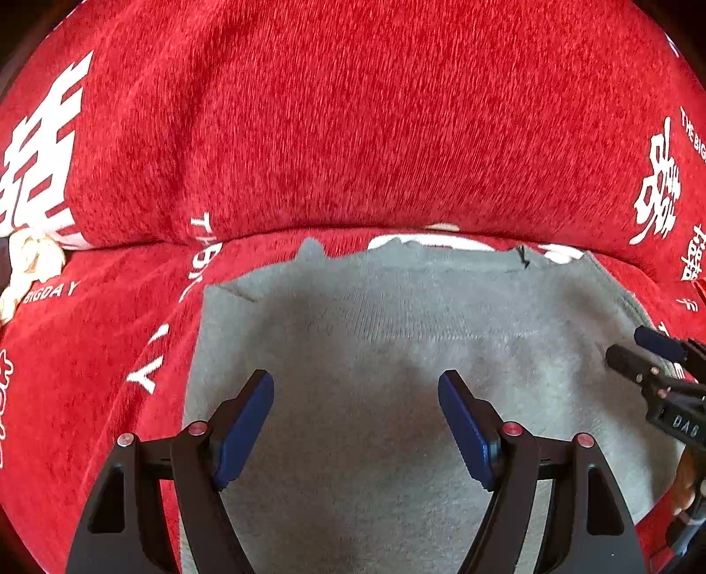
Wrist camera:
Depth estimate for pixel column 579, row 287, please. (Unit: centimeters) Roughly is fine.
21
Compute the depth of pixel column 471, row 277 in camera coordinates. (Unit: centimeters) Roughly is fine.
21
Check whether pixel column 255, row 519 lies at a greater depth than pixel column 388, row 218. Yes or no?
No
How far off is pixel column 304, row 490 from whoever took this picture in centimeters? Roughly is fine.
11
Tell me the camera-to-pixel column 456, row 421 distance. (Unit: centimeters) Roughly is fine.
9
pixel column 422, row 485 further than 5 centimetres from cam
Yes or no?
Yes
